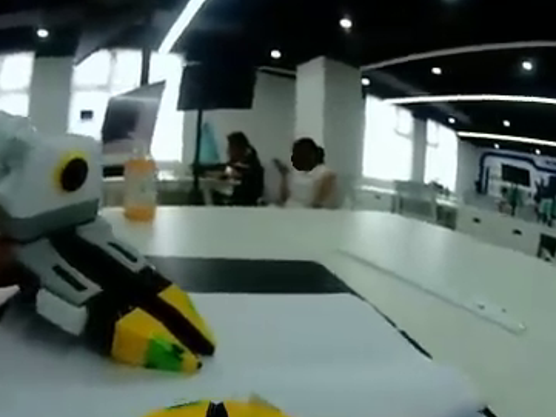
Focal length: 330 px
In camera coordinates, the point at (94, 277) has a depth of 18 centimetres.
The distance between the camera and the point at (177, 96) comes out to 215 centimetres.
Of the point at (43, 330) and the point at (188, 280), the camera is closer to the point at (43, 330).
